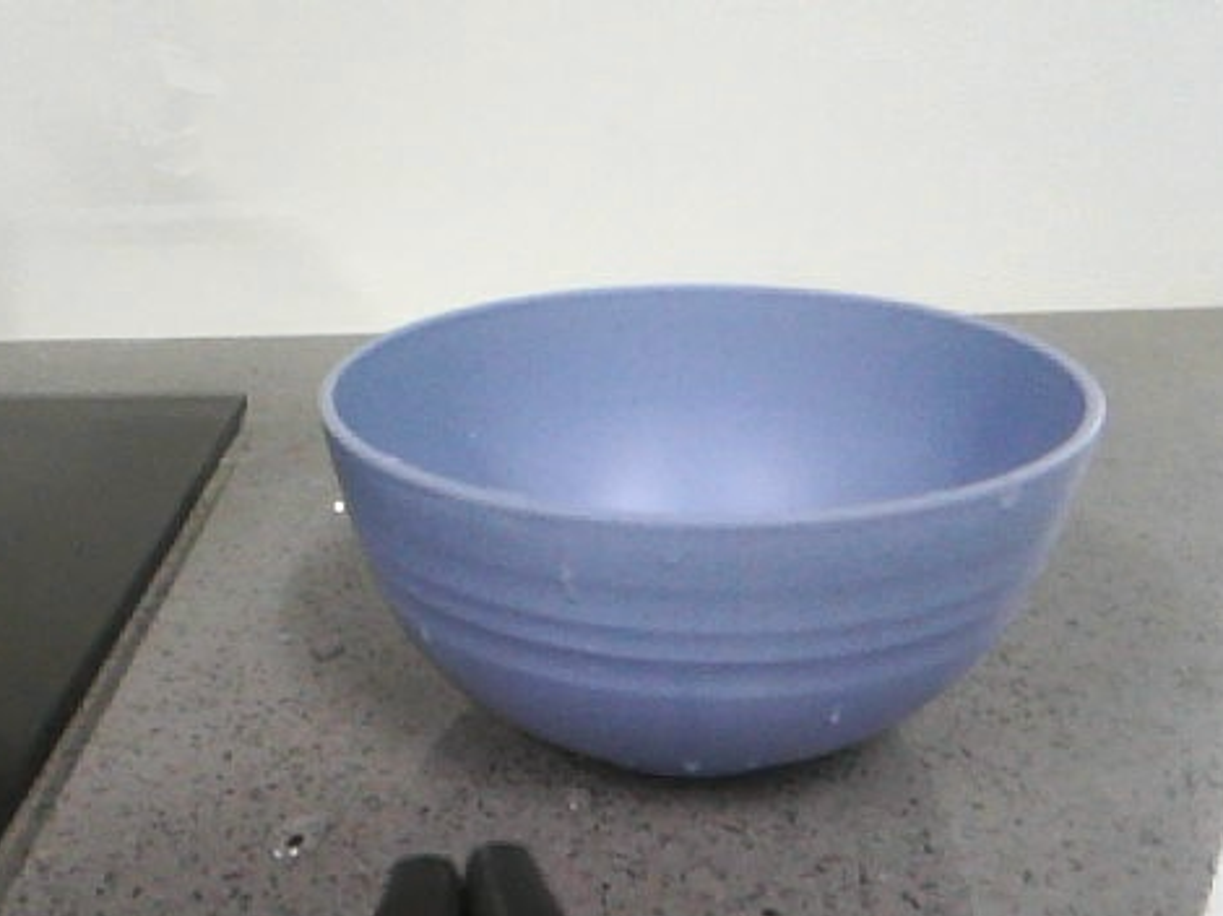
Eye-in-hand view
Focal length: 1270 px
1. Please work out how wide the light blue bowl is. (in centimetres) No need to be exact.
About 12 cm.
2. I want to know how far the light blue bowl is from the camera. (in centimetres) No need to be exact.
About 19 cm.
